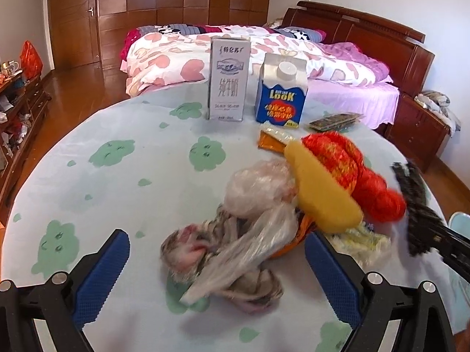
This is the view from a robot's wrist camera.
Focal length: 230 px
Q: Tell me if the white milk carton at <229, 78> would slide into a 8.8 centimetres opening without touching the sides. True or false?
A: true
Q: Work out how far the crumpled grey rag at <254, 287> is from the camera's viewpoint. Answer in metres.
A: 0.137 metres
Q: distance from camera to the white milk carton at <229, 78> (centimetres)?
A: 30.4 centimetres
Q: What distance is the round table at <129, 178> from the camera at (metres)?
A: 0.233 metres
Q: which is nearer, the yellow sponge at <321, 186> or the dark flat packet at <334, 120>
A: the yellow sponge
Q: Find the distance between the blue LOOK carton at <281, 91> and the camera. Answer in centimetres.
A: 31.5 centimetres
